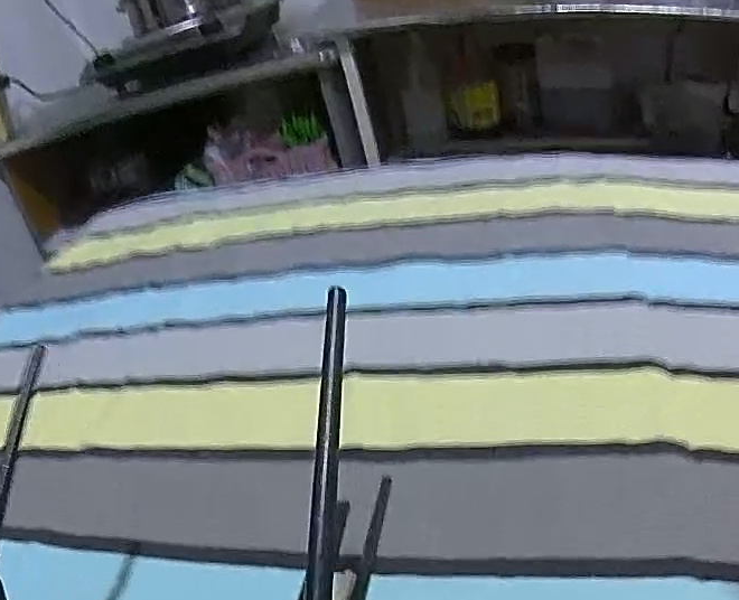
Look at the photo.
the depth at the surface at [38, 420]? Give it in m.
0.340m.
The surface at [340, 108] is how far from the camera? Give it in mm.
1161mm.
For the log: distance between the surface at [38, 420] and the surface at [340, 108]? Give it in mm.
921mm.
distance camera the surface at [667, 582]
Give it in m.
0.193m.
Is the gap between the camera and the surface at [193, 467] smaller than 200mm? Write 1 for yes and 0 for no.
0
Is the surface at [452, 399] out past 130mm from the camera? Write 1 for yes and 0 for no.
1
